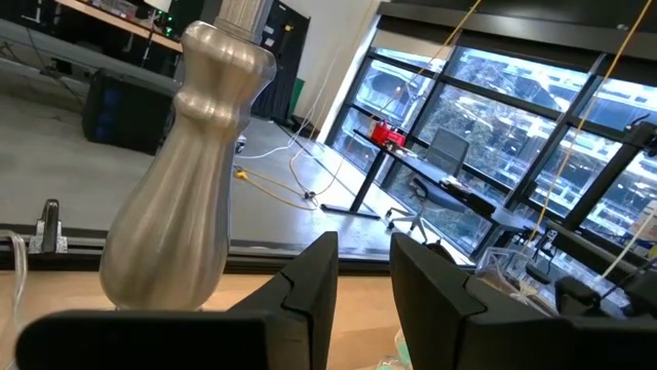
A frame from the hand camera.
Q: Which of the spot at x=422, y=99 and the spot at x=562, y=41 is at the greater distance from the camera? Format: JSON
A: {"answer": "spot at x=422, y=99"}
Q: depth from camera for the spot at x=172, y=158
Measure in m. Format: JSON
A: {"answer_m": 0.15}
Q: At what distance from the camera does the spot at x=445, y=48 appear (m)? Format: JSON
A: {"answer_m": 4.11}
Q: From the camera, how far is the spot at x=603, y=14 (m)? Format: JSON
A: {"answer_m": 2.88}
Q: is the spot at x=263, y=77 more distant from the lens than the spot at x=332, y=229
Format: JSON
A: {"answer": false}
